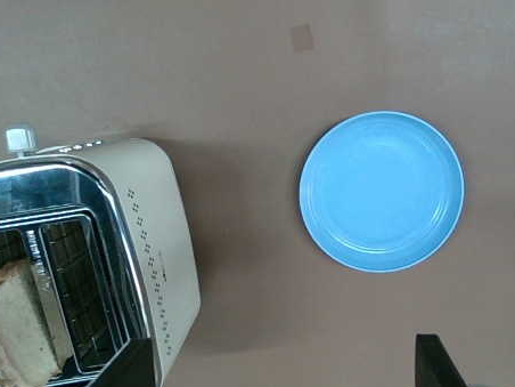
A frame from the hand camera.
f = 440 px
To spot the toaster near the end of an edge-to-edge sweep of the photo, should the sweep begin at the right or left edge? right
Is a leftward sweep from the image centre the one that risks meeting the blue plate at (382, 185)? no
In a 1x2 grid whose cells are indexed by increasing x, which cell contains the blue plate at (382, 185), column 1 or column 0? column 1
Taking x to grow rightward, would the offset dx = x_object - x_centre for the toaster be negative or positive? negative
